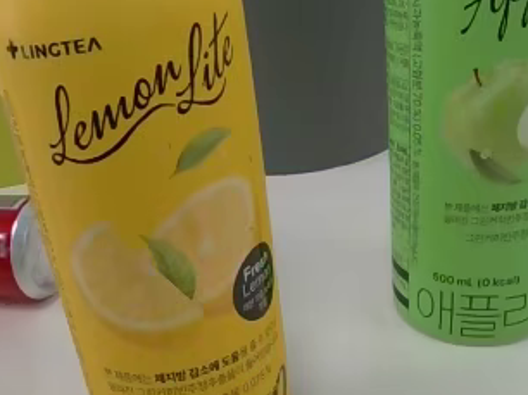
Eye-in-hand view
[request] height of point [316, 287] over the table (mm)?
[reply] approx. 0 mm
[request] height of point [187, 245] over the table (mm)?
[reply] approx. 99 mm
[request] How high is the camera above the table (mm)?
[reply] approx. 175 mm
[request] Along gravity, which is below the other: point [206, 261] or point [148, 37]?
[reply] point [206, 261]
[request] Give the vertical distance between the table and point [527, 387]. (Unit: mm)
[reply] approx. 0 mm
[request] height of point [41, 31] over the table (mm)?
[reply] approx. 153 mm
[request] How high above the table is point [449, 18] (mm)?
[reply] approx. 125 mm
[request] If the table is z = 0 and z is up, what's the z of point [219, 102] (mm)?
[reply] approx. 130 mm
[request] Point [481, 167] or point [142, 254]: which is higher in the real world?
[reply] point [142, 254]
